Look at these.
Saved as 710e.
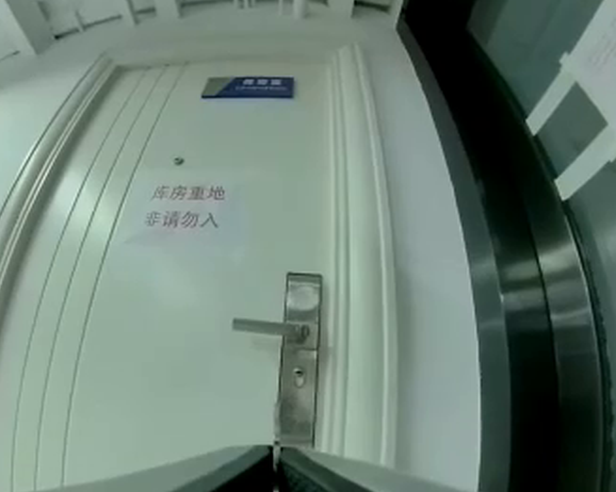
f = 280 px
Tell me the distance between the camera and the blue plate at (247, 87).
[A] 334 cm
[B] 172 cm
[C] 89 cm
[C] 89 cm

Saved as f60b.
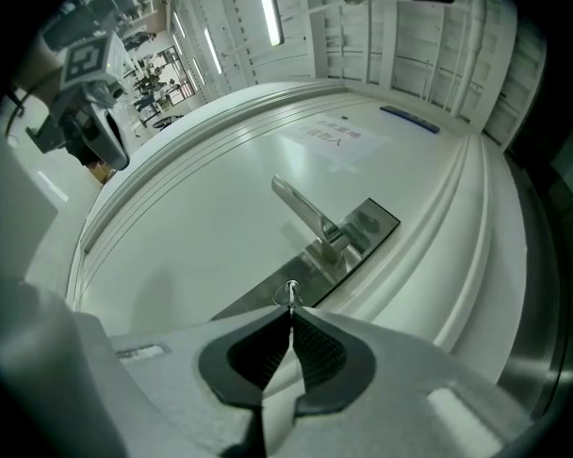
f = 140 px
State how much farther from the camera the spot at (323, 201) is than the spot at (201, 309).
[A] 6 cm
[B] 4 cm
[A] 6 cm

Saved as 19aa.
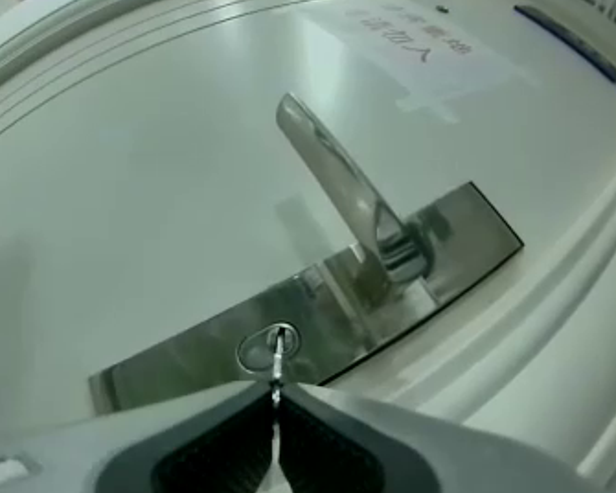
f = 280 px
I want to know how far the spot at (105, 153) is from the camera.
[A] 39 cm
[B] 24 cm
[B] 24 cm

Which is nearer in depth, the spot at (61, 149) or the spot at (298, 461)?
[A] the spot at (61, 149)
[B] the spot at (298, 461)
[B] the spot at (298, 461)

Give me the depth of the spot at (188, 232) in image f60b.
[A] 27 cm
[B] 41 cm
[A] 27 cm

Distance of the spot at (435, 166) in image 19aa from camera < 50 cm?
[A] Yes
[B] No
[A] Yes

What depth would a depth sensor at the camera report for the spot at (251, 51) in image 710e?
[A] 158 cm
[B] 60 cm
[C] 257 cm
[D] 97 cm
[D] 97 cm

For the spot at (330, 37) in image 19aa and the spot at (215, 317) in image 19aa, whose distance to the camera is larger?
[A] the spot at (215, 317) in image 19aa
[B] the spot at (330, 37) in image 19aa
[B] the spot at (330, 37) in image 19aa

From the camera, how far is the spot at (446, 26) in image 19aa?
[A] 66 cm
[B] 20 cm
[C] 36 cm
[C] 36 cm

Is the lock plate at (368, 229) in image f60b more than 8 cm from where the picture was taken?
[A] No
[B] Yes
[B] Yes

